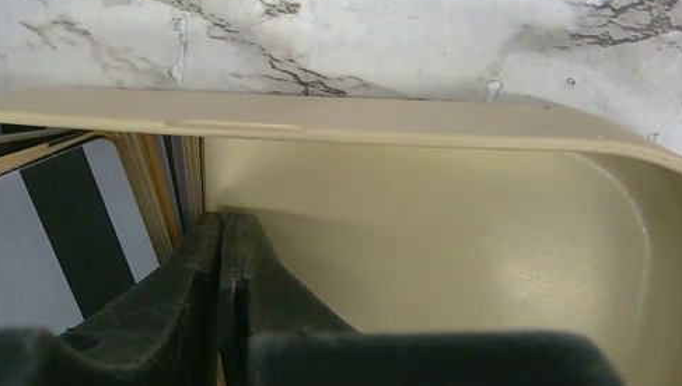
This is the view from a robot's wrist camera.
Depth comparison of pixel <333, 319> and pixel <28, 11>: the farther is pixel <28, 11>.
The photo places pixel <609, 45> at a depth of 0.14 metres.
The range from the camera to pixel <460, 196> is 0.14 metres.
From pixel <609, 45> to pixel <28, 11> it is 0.14 metres.
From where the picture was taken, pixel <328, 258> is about 0.15 metres away.
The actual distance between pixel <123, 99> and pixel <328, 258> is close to 0.06 metres.
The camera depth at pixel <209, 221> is 0.13 metres.
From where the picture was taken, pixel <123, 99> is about 0.13 metres away.
